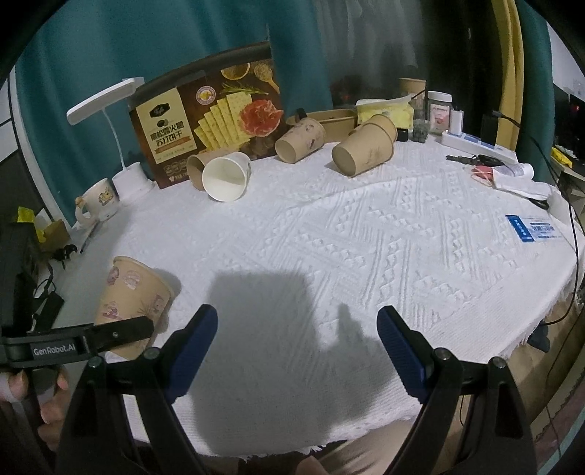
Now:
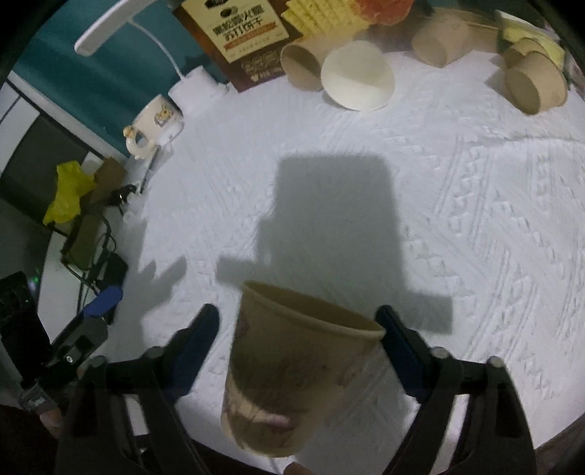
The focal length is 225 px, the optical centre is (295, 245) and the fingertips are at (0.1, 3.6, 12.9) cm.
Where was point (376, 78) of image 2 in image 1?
[236, 178]
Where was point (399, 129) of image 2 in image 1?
[243, 210]
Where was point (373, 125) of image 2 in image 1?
[229, 210]
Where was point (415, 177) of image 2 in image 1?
[243, 234]
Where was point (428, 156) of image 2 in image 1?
[255, 222]
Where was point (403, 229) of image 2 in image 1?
[228, 261]
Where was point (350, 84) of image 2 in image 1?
[221, 184]
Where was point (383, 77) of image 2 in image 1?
[238, 177]
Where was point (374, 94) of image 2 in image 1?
[235, 190]
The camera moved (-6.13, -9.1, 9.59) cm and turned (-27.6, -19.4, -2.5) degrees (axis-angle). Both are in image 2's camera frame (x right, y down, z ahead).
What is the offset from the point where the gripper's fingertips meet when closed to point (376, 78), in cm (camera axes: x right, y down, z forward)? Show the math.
Match in image 1: (236, 178)
Lens distortion: too large to triangulate
Depth ≈ 15.8 cm
Right of the camera ≈ 7.6 cm
Down from the camera ≈ -15.7 cm
From the fingertips = (right, down, depth) - fingertips = (7.6, -15.7, 15.8) - (0.1, 3.6, 12.9) = (7.5, -19.3, 2.9) cm
If I closed now, would that point be between the fingertips? no
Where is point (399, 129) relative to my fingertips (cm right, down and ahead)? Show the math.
Match in image 1: (243, 210)
Lens distortion: too large to triangulate
Depth ≈ 16.6 cm
Right of the camera ≈ 9.2 cm
Down from the camera ≈ -10.3 cm
From the fingertips = (right, down, depth) - fingertips = (9.2, -10.3, 16.6) - (0.1, 3.6, 12.9) = (9.1, -13.9, 3.7) cm
If I closed now, would that point be between the fingertips? no
